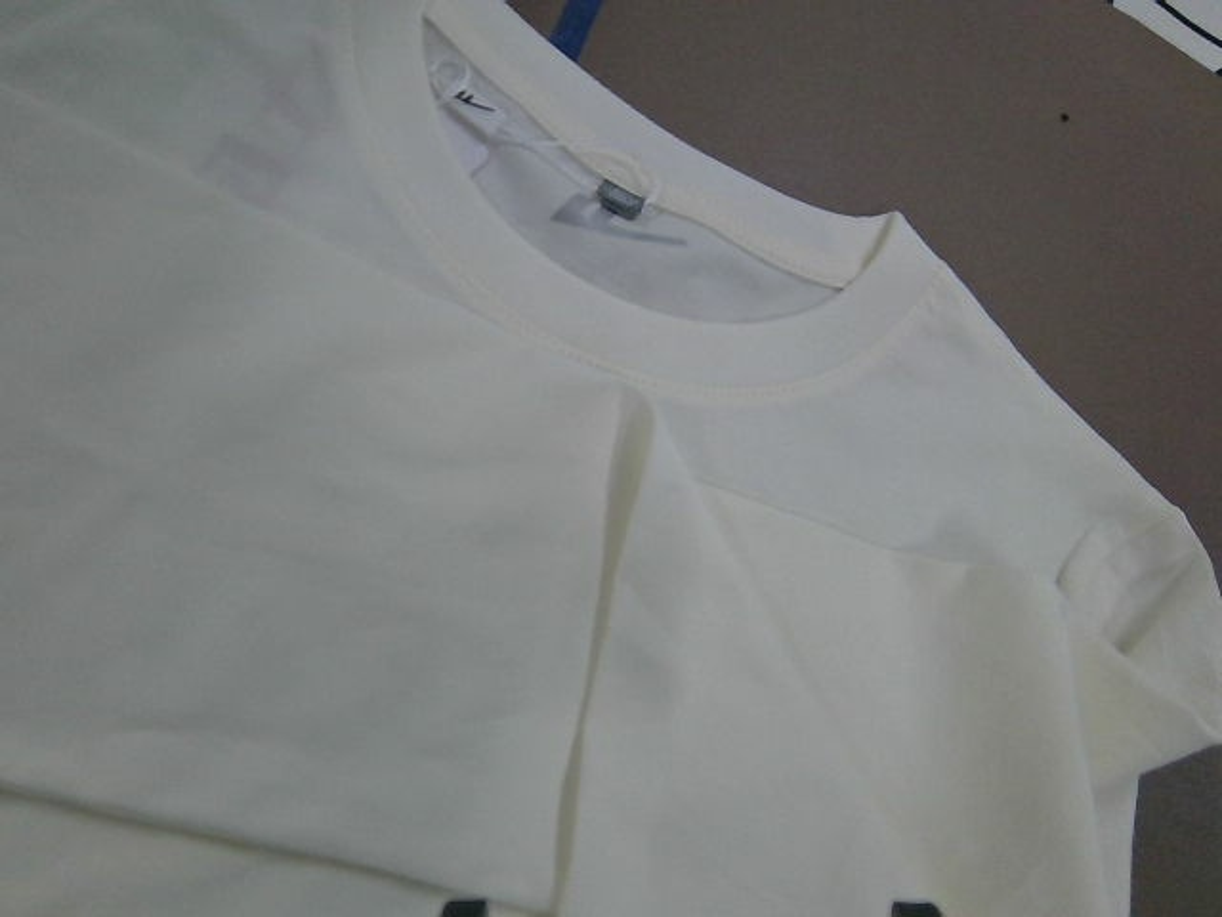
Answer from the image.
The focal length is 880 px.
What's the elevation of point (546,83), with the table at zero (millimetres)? Approximately 0 mm.
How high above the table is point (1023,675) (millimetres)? Approximately 20 mm.
